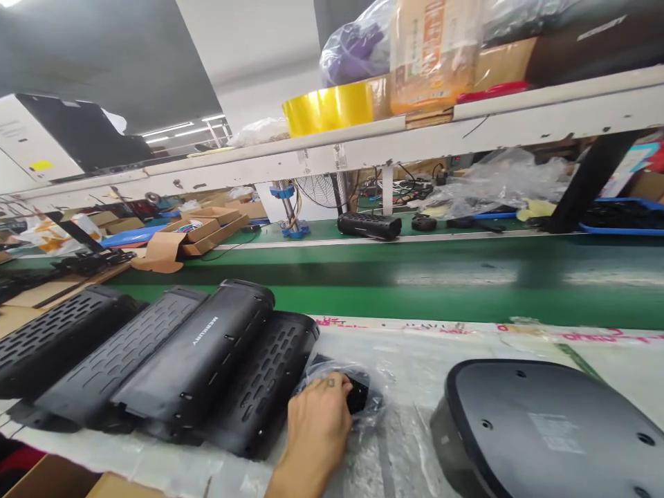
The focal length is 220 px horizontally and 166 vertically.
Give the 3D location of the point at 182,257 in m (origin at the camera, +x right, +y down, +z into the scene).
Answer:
(-0.657, 0.047, 0.895)

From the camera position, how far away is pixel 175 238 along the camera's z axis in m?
0.875

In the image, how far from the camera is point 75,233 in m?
1.025

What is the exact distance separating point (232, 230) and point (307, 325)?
0.873 meters

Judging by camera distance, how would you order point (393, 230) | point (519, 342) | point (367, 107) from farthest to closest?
point (393, 230), point (519, 342), point (367, 107)

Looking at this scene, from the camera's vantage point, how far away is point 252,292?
1.152 ft

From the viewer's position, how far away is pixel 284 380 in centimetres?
31.3

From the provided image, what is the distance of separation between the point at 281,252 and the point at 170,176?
26.88 inches

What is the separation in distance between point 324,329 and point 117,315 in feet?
1.467

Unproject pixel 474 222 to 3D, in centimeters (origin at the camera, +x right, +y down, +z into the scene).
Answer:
(52.0, -12.8, 85.8)

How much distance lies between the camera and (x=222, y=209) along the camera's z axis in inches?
47.88

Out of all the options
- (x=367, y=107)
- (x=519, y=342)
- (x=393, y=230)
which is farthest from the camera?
(x=393, y=230)

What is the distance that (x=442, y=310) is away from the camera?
3.661 feet

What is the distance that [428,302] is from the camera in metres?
1.145

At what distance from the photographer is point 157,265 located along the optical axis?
858 millimetres

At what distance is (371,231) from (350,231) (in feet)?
0.285

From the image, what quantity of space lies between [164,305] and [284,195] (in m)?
0.614

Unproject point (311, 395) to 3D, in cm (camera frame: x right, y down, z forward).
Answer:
(-2.6, 23.8, 26.3)

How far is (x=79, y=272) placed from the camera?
85.3 cm

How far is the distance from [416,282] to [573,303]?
1101 mm

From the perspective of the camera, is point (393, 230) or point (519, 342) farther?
point (393, 230)

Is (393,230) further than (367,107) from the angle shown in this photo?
Yes
